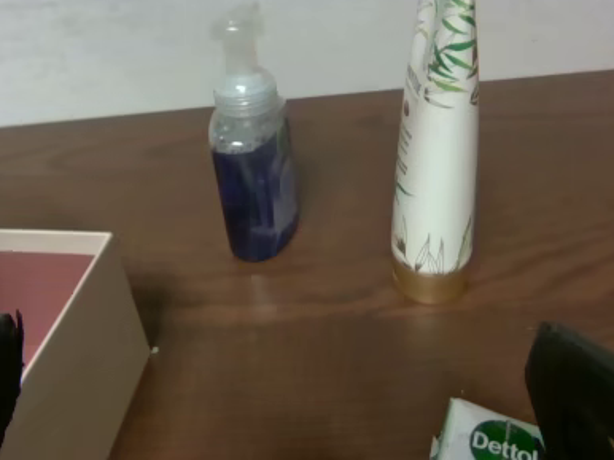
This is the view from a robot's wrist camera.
After rotating the picture a whole turn, is the bottle @ 250,136 on the left or right of the small green-and-white Dettol packet @ 484,435?
Left.

Tap the bottle @ 250,136 on its side farthest from the small green-and-white Dettol packet @ 484,435. Does it scoot left or right as the camera sees it?
Right.

